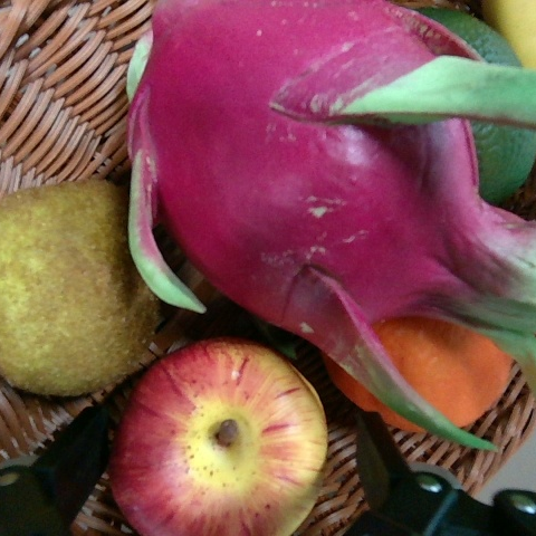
Trimming one side off the image so that the orange seen at column 451, row 363 stays in, which side goes, the right or left? Answer: Left
If you cut the photo vertically between the apple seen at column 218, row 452 and the orange seen at column 451, row 363, would the orange seen at column 451, row 363 be on the right-hand piece? Answer: Yes
Ranked by vertical place in the image, with rank 1 nearest the top edge, which of the apple or the orange seen at column 451, row 363 has the higher-numbered rank? Answer: The apple
Suppose the photo is turned upside down. Does the apple end up nearer the top than the brownish-green kiwi-like fruit seen at column 67, row 309? Answer: Yes
